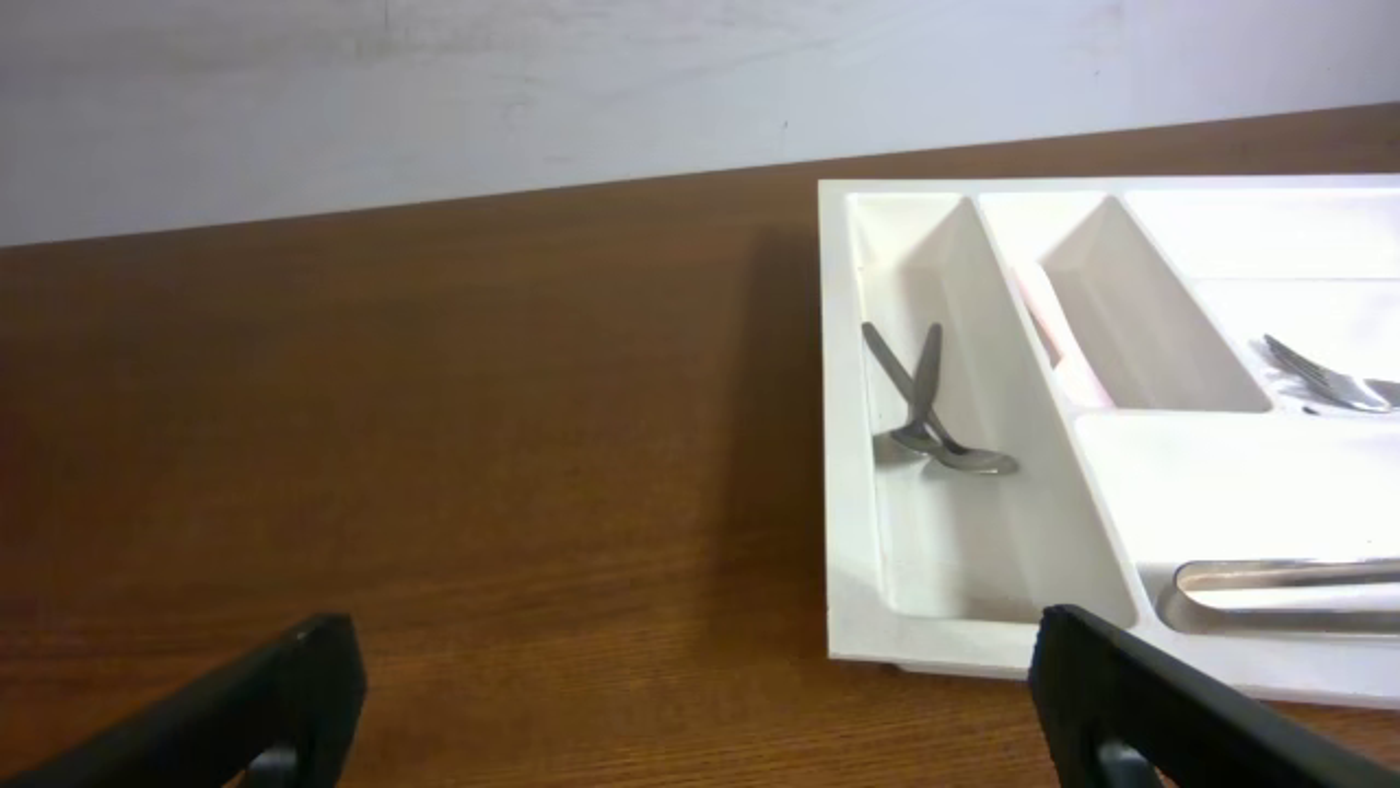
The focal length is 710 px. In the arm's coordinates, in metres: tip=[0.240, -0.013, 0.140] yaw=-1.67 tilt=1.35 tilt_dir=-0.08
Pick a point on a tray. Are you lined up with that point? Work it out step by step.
Tray: at (1184, 469)
Spot straight below the gripper: below the picture
Error right in the picture ≈ 0.185 m
Error up in the picture ≈ 0.149 m
Picture right, in the arm's axes = (cos(yaw), sin(yaw)) = (cos(-1.67), sin(-1.67)) = (-0.099, -0.995)
Picture up, in the arm's axes = (-sin(yaw), cos(yaw)) = (0.995, -0.099)
Move = error right * picture right + error up * picture up = 0.185 * (-0.099, -0.995) + 0.149 * (0.995, -0.099) = (0.130, -0.199) m
New position = tip + move = (0.240, -0.013) + (0.130, -0.199) = (0.370, -0.212) m
Distance to move = sqrt(0.130^2 + (-0.199)^2) = 0.238 m
Lined up (within 0.02 m)? 0.238 >= 0.02, so no
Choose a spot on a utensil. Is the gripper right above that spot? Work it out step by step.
Utensil: at (1344, 395)
Spot straight below the gripper: below the picture
Error right in the picture ≈ 0.302 m
Error up in the picture ≈ 0.214 m
Picture right, in the arm's axes = (cos(yaw), sin(yaw)) = (cos(-1.67), sin(-1.67)) = (-0.099, -0.995)
Picture up, in the arm's axes = (-sin(yaw), cos(yaw)) = (0.995, -0.099)
Move = error right * picture right + error up * picture up = 0.302 * (-0.099, -0.995) + 0.214 * (0.995, -0.099) = (0.183, -0.322) m
New position = tip + move = (0.240, -0.013) + (0.183, -0.322) = (0.423, -0.335) m
Distance to move = sqrt(0.183^2 + (-0.322)^2) = 0.370 m
Lined up (within 0.02 m)? 0.370 >= 0.02, so no
